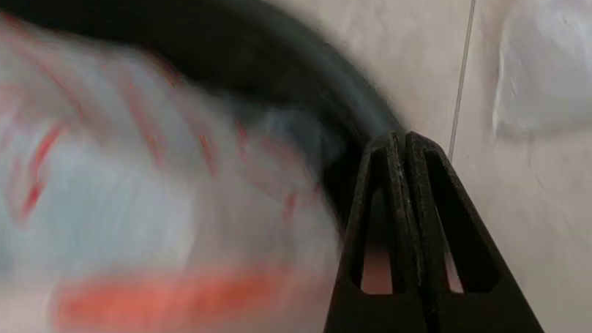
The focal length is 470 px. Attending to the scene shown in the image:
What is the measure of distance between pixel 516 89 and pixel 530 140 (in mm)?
58

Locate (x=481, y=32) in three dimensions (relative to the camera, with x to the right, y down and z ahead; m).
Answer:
(0.166, -0.121, 0.405)

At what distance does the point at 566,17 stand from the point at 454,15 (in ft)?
0.37

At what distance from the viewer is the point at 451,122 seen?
404mm

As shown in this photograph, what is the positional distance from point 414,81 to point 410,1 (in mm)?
76

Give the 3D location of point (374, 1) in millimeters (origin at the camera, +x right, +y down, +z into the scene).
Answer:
(73, -154, 434)

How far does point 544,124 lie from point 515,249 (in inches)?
4.25

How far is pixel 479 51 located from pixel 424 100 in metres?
0.07

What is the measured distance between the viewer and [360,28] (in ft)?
1.43

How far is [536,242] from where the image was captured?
37.3 centimetres

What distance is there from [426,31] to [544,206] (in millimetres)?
187

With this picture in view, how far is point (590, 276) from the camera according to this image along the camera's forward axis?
0.36m

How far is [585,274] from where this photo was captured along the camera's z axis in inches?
14.14

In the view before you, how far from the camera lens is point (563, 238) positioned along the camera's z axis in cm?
36.8

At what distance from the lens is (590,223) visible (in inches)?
14.29

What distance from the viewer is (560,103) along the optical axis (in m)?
0.34

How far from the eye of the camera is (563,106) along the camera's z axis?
0.34 metres

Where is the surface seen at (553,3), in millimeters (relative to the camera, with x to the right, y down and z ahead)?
(187, -119, 320)
